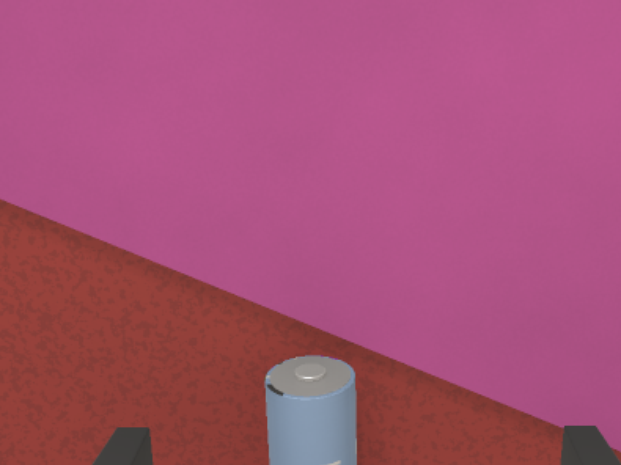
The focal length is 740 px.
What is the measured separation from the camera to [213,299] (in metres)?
0.18

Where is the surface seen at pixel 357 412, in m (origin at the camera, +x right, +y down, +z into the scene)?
(0.012, 0.046, 0.186)

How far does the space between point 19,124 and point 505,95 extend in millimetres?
106

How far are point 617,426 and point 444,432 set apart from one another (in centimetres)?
4.3

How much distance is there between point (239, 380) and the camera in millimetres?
186

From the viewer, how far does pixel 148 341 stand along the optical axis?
0.18 m

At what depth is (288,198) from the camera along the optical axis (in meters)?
0.17

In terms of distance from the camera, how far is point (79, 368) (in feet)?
0.61

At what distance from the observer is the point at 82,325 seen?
0.603 feet

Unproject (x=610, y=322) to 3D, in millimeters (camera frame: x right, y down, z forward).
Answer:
(72, 22, 172)

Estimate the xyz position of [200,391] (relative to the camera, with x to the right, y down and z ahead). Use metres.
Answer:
(-0.027, 0.040, 0.187)

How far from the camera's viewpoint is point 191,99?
0.16m

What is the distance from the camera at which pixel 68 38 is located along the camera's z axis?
161mm

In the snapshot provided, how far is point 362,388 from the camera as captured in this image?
0.18 meters
